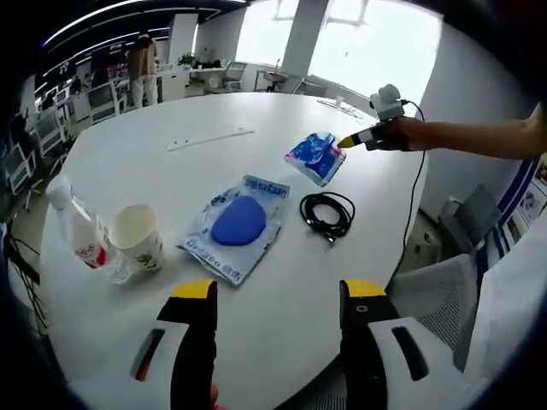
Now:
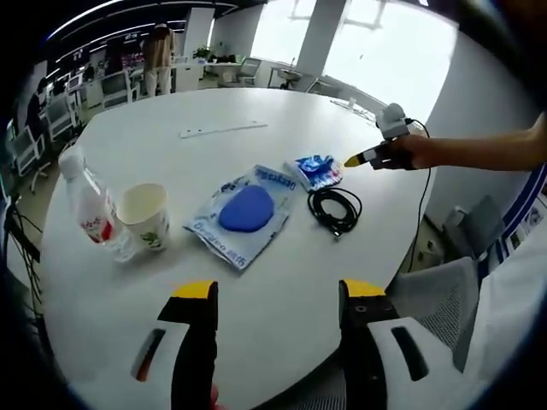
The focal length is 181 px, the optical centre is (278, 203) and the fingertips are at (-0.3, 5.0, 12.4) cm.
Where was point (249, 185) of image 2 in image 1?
[239, 196]
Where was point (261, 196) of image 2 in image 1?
[253, 206]
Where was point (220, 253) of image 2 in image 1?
[215, 269]
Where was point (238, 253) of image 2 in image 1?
[233, 268]
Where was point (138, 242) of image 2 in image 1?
[133, 263]
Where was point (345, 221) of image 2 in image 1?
[338, 226]
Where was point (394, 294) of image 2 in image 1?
[393, 294]
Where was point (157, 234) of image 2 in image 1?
[151, 255]
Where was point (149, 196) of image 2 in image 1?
[140, 219]
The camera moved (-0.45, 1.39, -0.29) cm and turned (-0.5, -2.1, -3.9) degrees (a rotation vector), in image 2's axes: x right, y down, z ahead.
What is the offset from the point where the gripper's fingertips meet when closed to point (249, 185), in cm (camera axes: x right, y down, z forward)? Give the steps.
In image 1: (239, 196)
Lens distortion: small
Corrected for the turn = (239, 196) rotated by (0.5, 2.1, 3.9) degrees = (246, 192)
Parallax in y = 192 − 185 = 7 px, too small to triangulate
Depth by eye ≈ 33.6 cm
Right of the camera ≈ -5.6 cm
Down from the camera ≈ -3.4 cm
From the fingertips = (right, down, depth) − fingertips = (-5.6, -3.4, 33.6) − (-0.3, 5.0, 12.4) = (-5.3, -8.4, 21.2) cm
Is that point where the fingertips would close? no
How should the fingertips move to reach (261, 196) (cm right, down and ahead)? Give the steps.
In image 1: (253, 206)
Lens distortion: small
Corrected for the turn = (253, 206) rotated by (0.5, 2.1, 3.9) degrees = (260, 203)
Parallax in y = 203 − 196 = 7 px, too small to triangulate
Depth by eye ≈ 32.3 cm
Right of the camera ≈ -3.0 cm
Down from the camera ≈ -1.4 cm
From the fingertips = (right, down, depth) − fingertips = (-3.0, -1.4, 32.3) − (-0.3, 5.0, 12.4) = (-2.7, -6.4, 19.9) cm
Is that point where the fingertips would close? no
